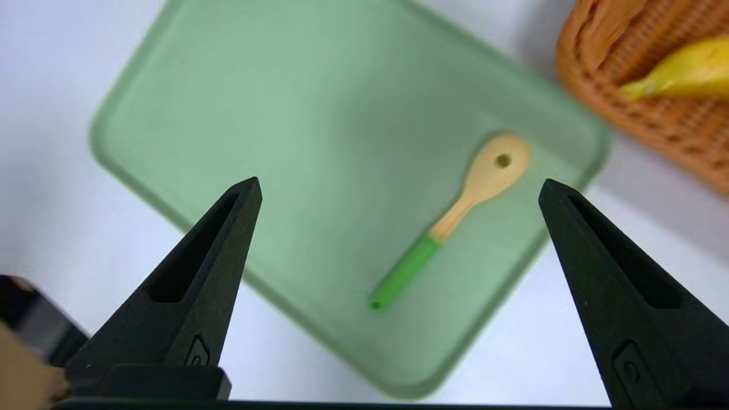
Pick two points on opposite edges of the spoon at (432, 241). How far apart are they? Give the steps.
Real size ~ 17.4 cm
Edge pixels: (373, 309), (522, 139)
Apparent size = sqrt((522 - 373)**2 + (309 - 139)**2) = 226 px
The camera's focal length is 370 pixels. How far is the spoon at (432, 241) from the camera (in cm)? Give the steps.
Distance = focal length * real size / apparent size = 370 * 17.4 / 226 = 28.5 cm
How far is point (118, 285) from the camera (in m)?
0.34
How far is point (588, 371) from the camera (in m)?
0.28
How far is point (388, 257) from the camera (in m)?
0.30
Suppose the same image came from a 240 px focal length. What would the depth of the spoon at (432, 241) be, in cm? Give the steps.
Distance = focal length * real size / apparent size = 240 * 17.4 / 226 = 18.5 cm
